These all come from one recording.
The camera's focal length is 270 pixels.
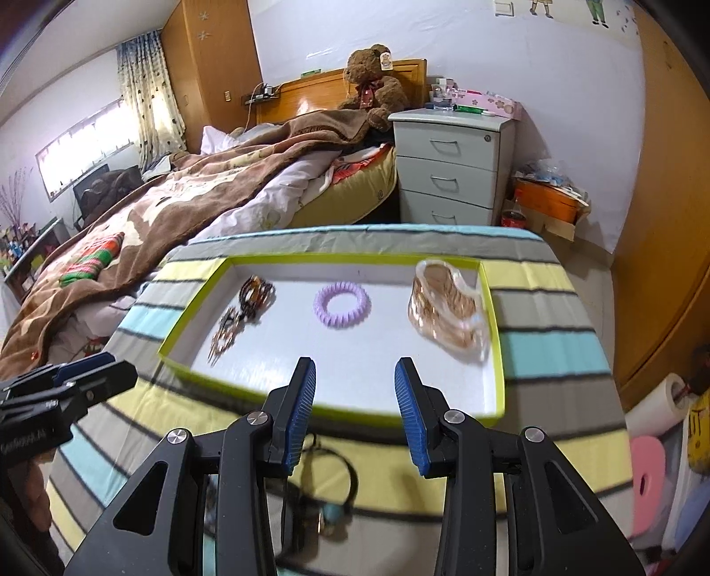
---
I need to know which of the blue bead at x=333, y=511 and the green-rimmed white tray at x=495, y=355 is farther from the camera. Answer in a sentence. Comparing the green-rimmed white tray at x=495, y=355 and the blue bead at x=333, y=511, the more distant object is the green-rimmed white tray.
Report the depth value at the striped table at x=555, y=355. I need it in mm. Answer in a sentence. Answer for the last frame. Along the camera's viewing axis, the striped table at x=555, y=355 is 181 mm out.
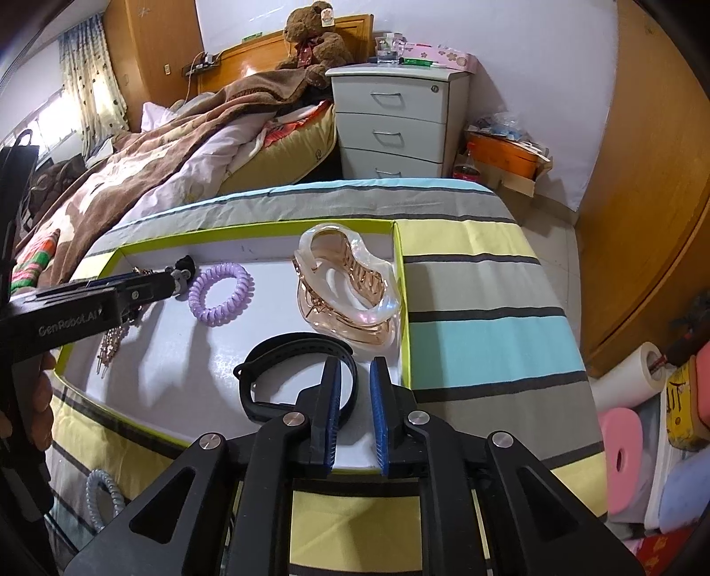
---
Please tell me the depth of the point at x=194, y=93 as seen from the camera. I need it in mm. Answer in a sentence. From the viewpoint of this photo, the point at x=194, y=93 is 1340 mm away.
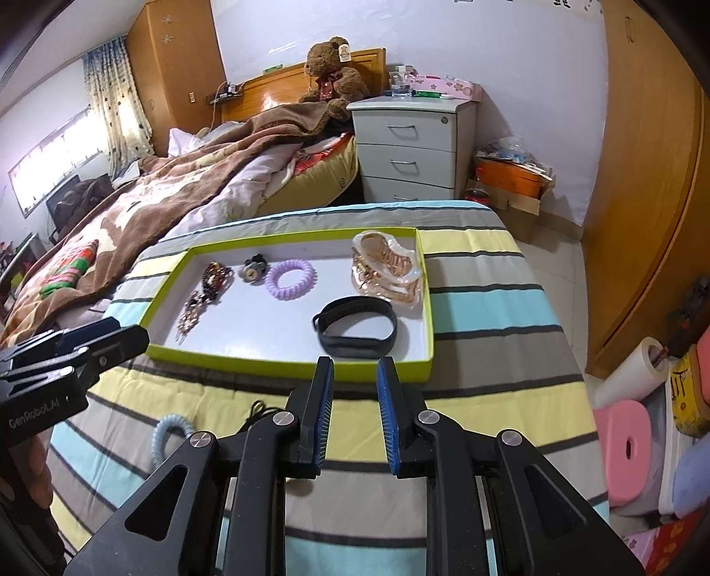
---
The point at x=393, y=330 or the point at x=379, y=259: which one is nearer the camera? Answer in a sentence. Of the point at x=393, y=330 and the point at x=379, y=259, the camera is closer to the point at x=393, y=330.
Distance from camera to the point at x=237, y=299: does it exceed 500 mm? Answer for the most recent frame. No.
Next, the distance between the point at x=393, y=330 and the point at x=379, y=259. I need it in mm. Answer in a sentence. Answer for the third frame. The distance of the point at x=393, y=330 from the point at x=379, y=259 is about 68 mm.
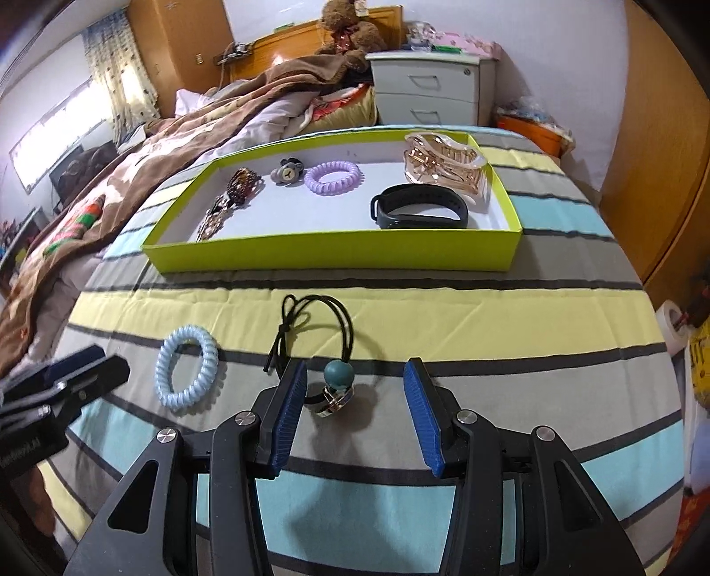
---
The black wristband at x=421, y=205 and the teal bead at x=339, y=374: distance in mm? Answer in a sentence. A straight line from the black wristband at x=421, y=205 to the teal bead at x=339, y=374 would be 142 mm long.
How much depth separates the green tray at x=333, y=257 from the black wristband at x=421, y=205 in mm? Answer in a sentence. Along the viewing axis, the black wristband at x=421, y=205 lies beyond the green tray at x=333, y=257 by 35 mm.
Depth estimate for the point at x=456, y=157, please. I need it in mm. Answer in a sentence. The point at x=456, y=157 has a depth from the camera of 179 mm.
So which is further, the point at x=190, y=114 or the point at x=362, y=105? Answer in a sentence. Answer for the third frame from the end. Given the point at x=190, y=114 and the point at x=362, y=105, the farther one from the lens is the point at x=190, y=114.
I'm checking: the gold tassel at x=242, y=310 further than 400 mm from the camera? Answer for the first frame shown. No.
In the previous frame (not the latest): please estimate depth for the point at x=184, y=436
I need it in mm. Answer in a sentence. The estimated depth of the point at x=184, y=436 from the camera is 169 mm.
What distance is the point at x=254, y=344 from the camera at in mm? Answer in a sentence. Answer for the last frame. The range from the camera to the point at x=254, y=344 is 146 mm.
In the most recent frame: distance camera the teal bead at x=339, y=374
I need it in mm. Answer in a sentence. Looking through the camera, the teal bead at x=339, y=374 is about 109 mm away.
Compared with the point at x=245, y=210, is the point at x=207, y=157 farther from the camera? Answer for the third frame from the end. Yes.
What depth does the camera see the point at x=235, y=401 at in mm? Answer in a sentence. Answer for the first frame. The point at x=235, y=401 sits 196 mm from the camera.
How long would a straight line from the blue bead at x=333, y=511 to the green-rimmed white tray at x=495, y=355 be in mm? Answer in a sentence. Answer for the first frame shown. The direct distance between the blue bead at x=333, y=511 and the green-rimmed white tray at x=495, y=355 works out to 146 mm.
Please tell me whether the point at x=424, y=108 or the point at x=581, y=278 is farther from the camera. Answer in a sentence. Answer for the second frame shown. Seen from the camera, of the point at x=424, y=108 and the point at x=581, y=278 the further one is the point at x=581, y=278.
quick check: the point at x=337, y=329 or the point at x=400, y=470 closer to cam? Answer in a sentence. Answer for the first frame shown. Out of the point at x=337, y=329 and the point at x=400, y=470, closest to the camera is the point at x=400, y=470.
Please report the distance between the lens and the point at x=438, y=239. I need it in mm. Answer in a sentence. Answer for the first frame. From where the picture was taken, the point at x=438, y=239 is about 321 mm away.
